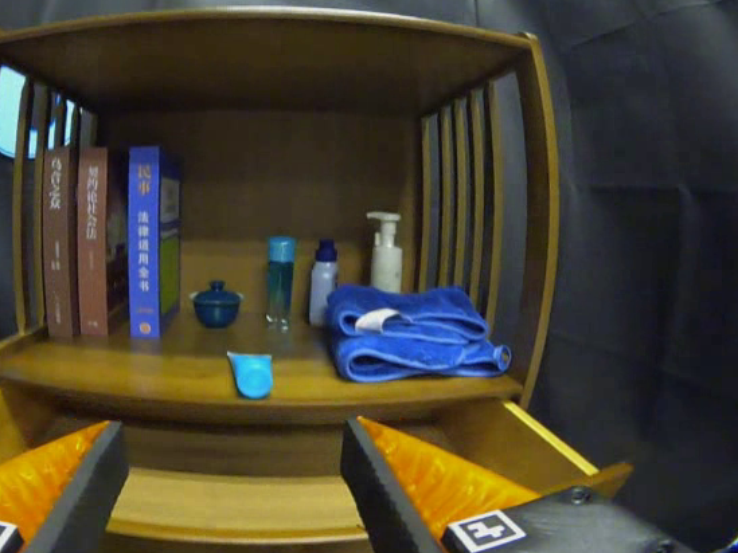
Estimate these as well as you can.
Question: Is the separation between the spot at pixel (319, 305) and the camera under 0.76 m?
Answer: yes

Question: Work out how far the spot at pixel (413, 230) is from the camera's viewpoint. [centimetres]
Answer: 70.1 cm

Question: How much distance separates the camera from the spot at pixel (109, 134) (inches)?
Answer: 22.6 in

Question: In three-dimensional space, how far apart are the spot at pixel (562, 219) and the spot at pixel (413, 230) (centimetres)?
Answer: 46.5 cm

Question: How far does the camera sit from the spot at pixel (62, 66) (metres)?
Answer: 0.338 m

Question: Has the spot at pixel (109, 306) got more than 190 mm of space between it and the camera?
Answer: yes

